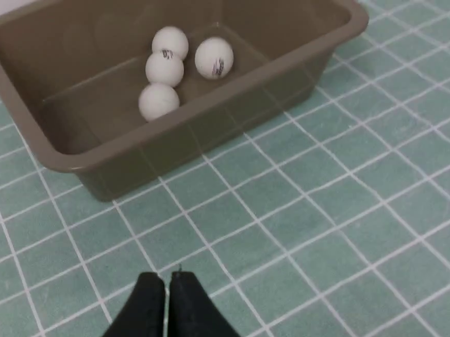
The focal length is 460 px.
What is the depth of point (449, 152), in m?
0.405
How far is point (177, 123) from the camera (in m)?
0.338
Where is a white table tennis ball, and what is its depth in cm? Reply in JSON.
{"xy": [214, 54], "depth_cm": 46.2}
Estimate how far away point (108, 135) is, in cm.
45.5
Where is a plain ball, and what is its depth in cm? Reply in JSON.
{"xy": [171, 40], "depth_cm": 48.1}
